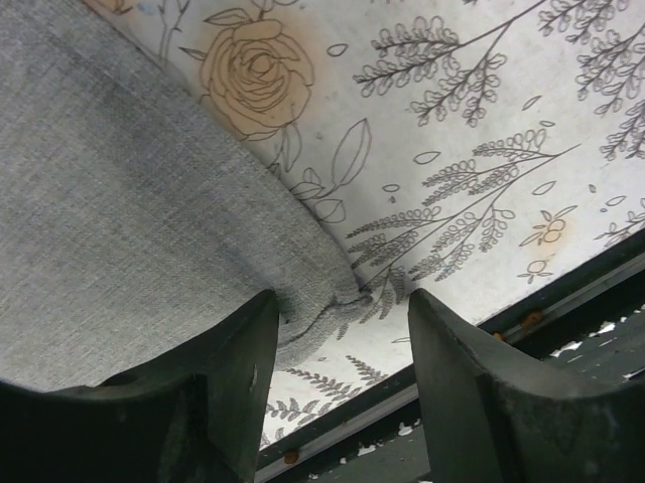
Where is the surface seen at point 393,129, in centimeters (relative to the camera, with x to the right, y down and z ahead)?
(1.9, -2.9, 11.4)

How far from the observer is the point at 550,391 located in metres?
0.06

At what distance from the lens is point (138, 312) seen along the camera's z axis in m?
0.16

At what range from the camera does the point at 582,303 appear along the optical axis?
157 millimetres

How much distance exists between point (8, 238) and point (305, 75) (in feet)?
0.34

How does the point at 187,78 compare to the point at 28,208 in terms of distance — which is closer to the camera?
the point at 187,78

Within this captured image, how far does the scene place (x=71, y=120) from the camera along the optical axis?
11.4cm

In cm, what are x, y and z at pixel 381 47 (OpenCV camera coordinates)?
(1.4, -4.5, 10.2)

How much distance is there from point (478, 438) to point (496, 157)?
7.7cm

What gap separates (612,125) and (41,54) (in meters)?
0.14

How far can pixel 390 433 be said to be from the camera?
0.677ft

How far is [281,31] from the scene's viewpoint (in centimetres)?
10.0

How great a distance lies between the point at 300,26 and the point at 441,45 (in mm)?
33

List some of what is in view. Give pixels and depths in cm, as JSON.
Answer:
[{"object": "napkin", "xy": [67, 201], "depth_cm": 12.9}]

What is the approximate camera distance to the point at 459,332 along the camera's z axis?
0.325 ft

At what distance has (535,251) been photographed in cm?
13.7

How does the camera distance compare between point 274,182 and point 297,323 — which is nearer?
point 274,182

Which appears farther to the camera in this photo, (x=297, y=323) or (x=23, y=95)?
(x=297, y=323)
